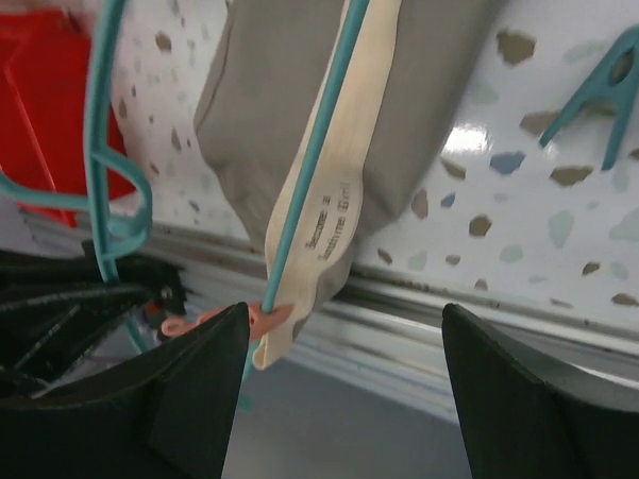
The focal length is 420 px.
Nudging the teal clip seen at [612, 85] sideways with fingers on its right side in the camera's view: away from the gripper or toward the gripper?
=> Toward the gripper
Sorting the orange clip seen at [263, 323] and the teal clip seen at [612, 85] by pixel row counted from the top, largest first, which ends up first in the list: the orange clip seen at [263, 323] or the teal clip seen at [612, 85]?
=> The orange clip
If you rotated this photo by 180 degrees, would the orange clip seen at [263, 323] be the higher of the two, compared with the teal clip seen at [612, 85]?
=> Yes
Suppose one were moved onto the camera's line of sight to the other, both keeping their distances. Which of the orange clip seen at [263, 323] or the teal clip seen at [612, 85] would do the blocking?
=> The teal clip
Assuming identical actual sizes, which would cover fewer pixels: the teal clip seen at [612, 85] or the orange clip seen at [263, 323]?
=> The orange clip
